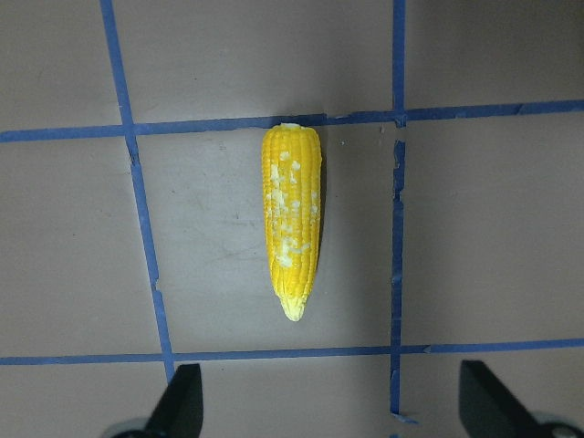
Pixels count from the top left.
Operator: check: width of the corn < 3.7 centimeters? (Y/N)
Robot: N.
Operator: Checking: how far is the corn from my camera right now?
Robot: 35.6 centimeters.
